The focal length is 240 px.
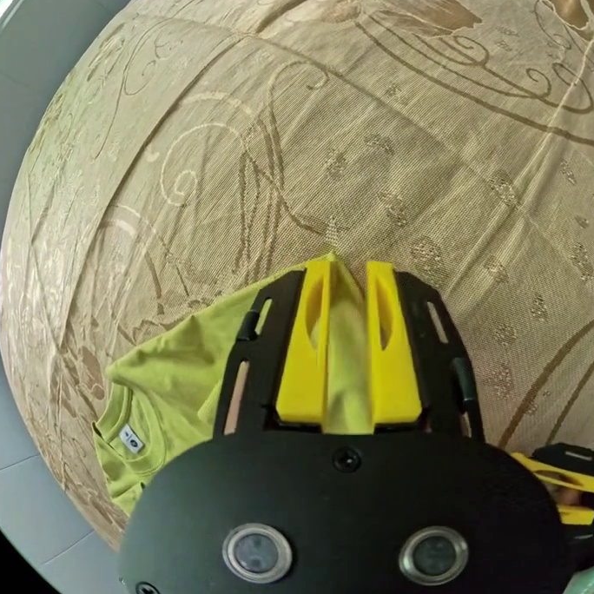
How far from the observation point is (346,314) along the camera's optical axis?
194mm

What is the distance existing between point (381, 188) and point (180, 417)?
0.987 feet

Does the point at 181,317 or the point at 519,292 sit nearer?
the point at 519,292

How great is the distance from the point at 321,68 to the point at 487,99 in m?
0.177

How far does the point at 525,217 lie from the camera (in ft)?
0.466

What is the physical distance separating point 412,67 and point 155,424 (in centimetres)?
48.7

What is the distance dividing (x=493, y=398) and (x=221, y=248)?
0.908ft

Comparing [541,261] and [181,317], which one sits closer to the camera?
[541,261]

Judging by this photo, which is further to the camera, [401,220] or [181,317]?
[181,317]

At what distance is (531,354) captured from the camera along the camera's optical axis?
0.477ft

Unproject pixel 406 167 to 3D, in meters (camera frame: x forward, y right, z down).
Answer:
(0.172, 0.089, -0.108)

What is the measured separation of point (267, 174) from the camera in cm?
20.4

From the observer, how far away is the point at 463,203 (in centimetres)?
15.9

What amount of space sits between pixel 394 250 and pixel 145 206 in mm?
273

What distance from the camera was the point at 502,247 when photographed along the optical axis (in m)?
0.151

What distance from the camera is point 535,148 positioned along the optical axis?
0.426 feet

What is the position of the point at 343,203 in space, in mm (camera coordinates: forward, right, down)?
(188, 36, -76)

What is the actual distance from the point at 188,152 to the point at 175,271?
0.127 meters

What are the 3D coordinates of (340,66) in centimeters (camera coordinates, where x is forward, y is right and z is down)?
(17.9, 3.3, -23.4)

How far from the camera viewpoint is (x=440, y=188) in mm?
165

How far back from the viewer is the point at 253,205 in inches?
8.22
